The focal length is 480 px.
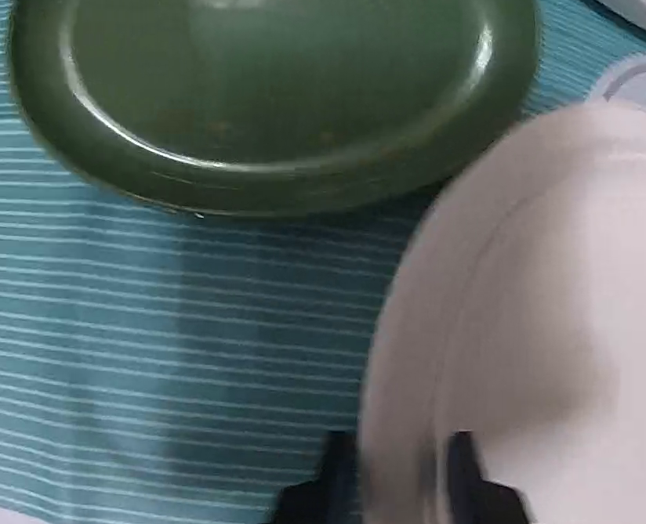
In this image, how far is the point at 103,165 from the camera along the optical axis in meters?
0.116

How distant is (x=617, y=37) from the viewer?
172 millimetres

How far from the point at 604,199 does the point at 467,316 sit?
66 millimetres

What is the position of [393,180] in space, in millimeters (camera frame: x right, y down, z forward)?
(18, -22, 126)

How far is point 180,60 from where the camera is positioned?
0.136 meters

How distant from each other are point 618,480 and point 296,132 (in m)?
0.153

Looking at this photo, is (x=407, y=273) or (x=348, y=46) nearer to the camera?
(x=407, y=273)

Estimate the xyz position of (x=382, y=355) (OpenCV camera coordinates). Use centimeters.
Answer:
(1.4, 2.2, 11.3)

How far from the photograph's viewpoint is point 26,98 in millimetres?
113

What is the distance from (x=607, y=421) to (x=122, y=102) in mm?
181

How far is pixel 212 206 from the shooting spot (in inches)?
4.53

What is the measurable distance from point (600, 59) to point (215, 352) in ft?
0.606

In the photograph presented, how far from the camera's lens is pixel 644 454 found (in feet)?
0.425

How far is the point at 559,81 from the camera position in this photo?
159 millimetres

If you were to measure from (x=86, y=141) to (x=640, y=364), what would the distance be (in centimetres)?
18.7

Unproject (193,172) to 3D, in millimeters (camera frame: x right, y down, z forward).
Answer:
(-36, -25, 127)

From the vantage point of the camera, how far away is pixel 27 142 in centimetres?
12.9

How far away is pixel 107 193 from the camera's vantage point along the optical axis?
0.129 meters

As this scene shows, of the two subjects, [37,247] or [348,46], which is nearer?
[37,247]

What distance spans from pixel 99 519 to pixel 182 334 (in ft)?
0.192

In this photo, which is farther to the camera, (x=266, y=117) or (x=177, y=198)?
(x=266, y=117)
